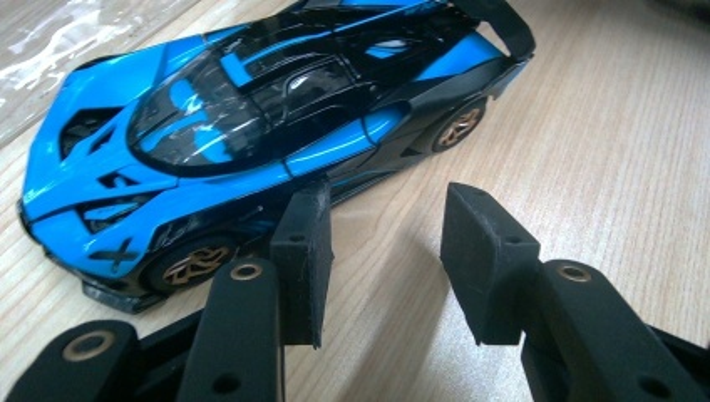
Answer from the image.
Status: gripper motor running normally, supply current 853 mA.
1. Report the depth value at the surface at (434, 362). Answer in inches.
3.9
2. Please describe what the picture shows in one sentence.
A blue and black toy car rests on a light wood-grain surface in front of the two open black jaws of a gripper.
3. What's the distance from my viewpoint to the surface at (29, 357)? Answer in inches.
3.7
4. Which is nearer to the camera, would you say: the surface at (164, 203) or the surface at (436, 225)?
surface at (164, 203)
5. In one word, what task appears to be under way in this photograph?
Grasping
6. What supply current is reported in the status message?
The reported supply current is 853 mA.
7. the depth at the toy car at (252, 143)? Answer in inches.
3.6
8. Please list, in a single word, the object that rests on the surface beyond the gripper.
Car
